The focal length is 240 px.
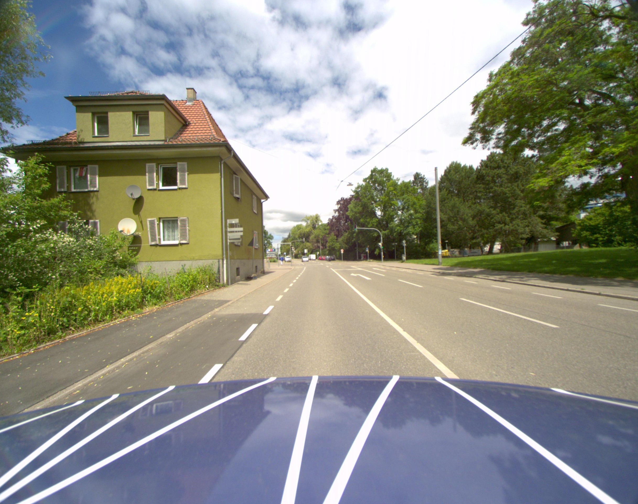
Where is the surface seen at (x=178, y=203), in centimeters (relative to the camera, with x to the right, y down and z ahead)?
(-692, -239, 1171)

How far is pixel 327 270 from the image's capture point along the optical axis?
24.2 metres

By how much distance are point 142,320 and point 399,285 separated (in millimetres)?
10418

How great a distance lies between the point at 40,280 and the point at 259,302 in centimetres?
552

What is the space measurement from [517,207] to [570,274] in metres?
27.0

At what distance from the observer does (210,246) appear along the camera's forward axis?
38.4 ft

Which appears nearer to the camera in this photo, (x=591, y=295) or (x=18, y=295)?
(x=18, y=295)

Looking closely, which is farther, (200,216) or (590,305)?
(200,216)

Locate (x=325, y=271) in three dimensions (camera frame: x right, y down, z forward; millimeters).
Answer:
(578, 1921, 23117)

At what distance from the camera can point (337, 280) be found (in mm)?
14901

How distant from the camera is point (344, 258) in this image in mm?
67962

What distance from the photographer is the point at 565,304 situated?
724 cm

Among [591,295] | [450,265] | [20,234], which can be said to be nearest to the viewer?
[20,234]

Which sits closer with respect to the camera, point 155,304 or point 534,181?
point 155,304

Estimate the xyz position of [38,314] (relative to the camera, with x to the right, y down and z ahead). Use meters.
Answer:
(-5.39, 1.20, 4.49)

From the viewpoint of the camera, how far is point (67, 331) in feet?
15.8

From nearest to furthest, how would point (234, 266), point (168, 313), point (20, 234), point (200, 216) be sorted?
1. point (20, 234)
2. point (168, 313)
3. point (200, 216)
4. point (234, 266)

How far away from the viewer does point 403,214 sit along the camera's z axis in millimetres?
43643

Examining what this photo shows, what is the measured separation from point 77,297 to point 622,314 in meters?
13.1

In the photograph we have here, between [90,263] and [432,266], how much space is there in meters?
26.0

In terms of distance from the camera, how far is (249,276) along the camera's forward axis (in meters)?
15.4

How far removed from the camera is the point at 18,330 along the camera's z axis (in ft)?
13.6

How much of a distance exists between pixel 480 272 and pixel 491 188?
31430 millimetres
